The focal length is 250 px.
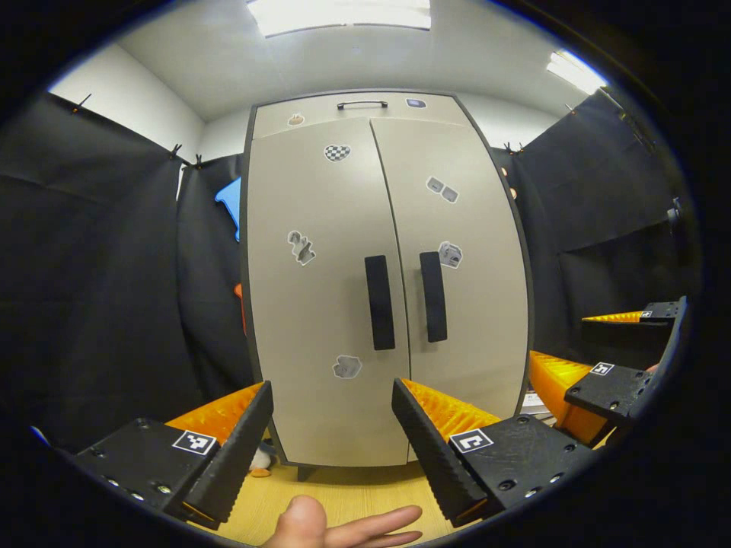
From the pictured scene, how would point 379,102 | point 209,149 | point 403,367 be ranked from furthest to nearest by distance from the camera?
1. point 209,149
2. point 379,102
3. point 403,367

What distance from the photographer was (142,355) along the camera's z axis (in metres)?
0.478

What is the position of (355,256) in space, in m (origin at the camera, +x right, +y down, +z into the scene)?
(-0.014, -0.028, 0.348)

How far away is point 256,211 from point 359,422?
423 mm

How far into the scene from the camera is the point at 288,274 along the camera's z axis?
34.2cm

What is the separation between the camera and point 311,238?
34.9 centimetres

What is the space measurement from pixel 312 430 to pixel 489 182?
580 millimetres

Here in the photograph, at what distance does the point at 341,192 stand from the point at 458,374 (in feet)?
1.225

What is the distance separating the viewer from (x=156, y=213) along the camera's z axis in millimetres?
616

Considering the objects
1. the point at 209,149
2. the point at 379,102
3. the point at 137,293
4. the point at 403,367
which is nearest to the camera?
the point at 403,367

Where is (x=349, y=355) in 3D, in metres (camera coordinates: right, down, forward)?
(-0.022, 0.133, 0.333)

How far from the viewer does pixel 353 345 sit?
33.5cm

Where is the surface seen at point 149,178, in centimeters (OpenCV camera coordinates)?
(-78.7, -41.9, 56.6)

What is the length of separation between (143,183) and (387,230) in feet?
2.943

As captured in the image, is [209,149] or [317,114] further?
[209,149]

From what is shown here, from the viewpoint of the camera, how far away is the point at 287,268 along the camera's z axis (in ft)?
1.124

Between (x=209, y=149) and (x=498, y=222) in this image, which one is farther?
(x=209, y=149)

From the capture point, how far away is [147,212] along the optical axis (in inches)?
22.59

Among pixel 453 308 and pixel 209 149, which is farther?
pixel 209 149

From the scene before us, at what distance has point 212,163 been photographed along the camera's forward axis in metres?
0.847

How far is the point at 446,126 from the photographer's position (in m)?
0.392

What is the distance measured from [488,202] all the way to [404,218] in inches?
6.55

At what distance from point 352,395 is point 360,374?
0.042m
